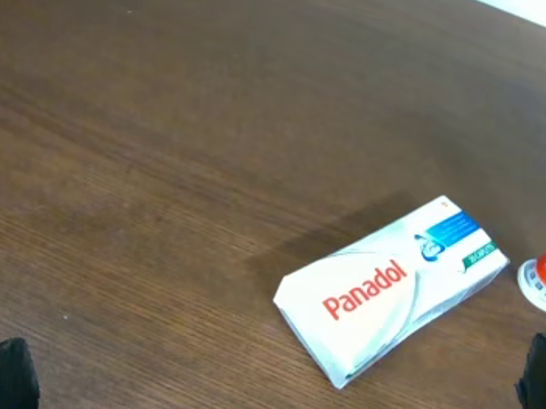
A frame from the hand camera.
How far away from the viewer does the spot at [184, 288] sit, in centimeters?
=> 24.9
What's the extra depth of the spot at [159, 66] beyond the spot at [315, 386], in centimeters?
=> 12.1
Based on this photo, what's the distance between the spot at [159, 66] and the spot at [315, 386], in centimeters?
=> 23.8
